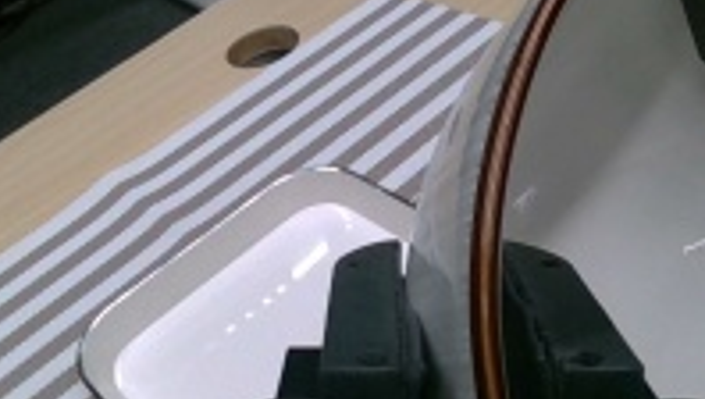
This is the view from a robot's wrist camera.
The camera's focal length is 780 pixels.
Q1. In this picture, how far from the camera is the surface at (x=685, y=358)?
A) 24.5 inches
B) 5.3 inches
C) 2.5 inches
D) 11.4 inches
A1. B)

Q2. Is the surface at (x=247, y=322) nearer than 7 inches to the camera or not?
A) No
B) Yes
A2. A)

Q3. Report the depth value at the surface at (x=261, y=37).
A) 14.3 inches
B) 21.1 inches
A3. B)

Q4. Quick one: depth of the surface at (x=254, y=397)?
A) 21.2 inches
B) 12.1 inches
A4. B)

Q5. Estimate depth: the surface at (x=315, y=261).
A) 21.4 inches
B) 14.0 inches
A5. B)

